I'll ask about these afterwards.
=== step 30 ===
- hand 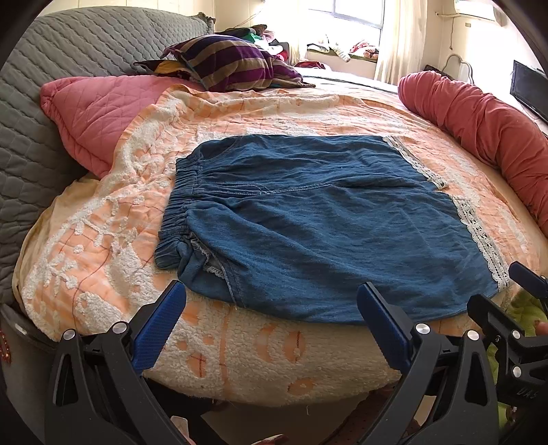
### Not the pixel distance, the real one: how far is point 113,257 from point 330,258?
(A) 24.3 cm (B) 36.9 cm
(A) 24.3 cm

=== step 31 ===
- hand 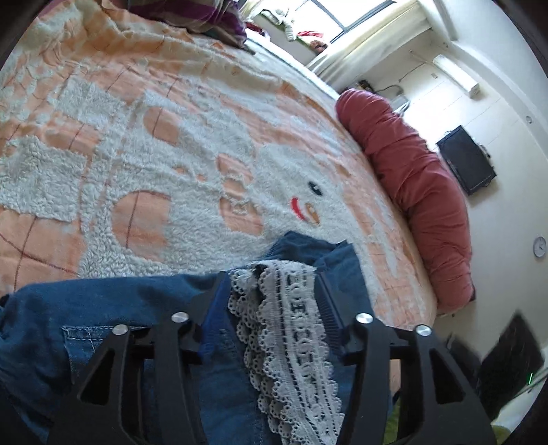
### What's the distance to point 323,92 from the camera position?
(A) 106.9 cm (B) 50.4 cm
(A) 106.9 cm

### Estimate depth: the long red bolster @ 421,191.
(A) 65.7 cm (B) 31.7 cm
(A) 65.7 cm

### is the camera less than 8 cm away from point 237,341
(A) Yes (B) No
(B) No

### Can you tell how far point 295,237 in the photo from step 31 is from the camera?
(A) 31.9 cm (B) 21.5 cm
(B) 21.5 cm

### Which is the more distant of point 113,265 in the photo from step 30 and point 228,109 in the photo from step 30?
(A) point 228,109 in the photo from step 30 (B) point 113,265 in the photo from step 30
(A) point 228,109 in the photo from step 30

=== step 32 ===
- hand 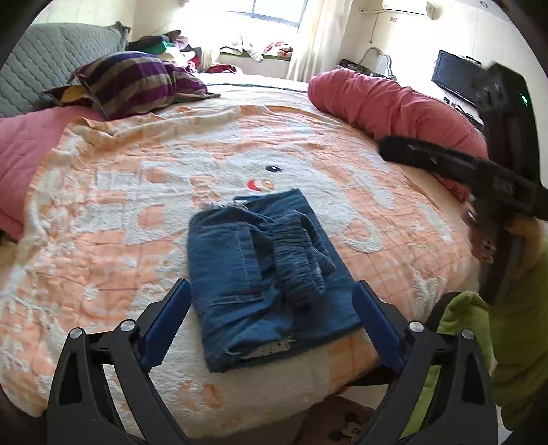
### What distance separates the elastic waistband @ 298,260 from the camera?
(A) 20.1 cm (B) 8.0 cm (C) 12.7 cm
(A) 20.1 cm

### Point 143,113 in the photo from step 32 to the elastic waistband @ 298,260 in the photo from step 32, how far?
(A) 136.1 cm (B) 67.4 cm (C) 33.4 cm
(B) 67.4 cm

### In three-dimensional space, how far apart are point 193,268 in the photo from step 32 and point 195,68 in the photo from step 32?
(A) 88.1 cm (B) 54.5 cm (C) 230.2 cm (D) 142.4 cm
(C) 230.2 cm

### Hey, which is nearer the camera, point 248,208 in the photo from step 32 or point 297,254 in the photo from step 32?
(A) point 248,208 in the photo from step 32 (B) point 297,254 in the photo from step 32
(B) point 297,254 in the photo from step 32

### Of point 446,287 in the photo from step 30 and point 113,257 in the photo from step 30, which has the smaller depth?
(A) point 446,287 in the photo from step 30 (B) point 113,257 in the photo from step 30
(A) point 446,287 in the photo from step 30

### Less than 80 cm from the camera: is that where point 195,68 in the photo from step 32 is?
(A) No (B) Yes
(A) No

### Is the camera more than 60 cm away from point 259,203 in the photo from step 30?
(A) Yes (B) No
(B) No

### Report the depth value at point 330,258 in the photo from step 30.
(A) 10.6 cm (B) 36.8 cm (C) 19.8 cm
(C) 19.8 cm

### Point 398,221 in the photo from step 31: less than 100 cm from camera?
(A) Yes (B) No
(A) Yes

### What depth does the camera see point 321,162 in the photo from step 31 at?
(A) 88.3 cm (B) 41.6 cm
(B) 41.6 cm

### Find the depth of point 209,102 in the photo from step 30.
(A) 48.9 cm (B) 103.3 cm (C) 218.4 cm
(A) 48.9 cm

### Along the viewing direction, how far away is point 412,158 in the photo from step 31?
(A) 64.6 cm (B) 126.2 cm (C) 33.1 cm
(A) 64.6 cm

